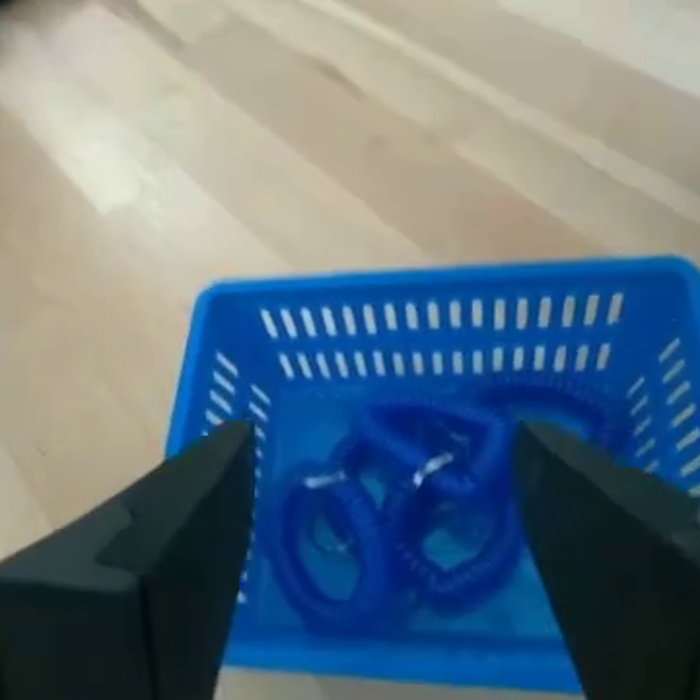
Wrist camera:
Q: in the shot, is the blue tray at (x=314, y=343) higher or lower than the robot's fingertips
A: higher
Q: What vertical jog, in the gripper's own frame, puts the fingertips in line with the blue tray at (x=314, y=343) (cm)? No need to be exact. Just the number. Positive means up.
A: -2
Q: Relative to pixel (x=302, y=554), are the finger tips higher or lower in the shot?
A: higher
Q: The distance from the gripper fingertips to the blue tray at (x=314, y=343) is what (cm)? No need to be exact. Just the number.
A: 11
